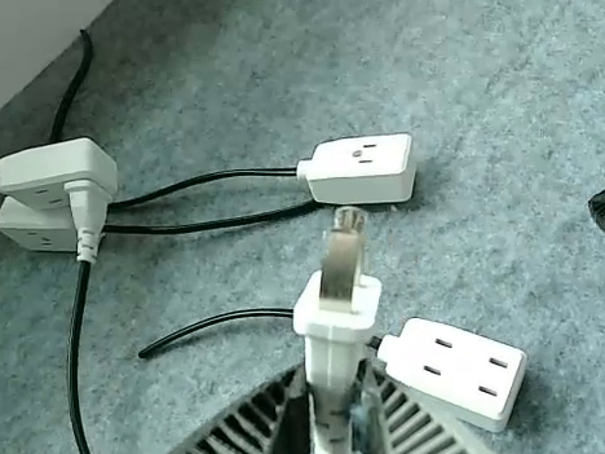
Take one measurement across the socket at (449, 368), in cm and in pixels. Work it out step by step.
Physical size ≈ 5.7 cm
Edge pixels: (381, 341), (516, 395)
Size in pixels = √((516 − 381)² + (395 − 341)²) = 145 px
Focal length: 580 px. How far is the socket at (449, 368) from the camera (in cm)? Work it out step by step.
Distance = focal length × physical size ÷ size in pixels = 580 × 5.7 ÷ 145 = 22.8 cm
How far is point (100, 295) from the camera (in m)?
0.311
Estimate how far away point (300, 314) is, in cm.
10.6
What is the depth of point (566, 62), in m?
0.299
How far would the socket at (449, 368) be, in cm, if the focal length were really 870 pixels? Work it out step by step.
Distance = focal length × physical size ÷ size in pixels = 870 × 5.7 ÷ 145 = 34.2 cm
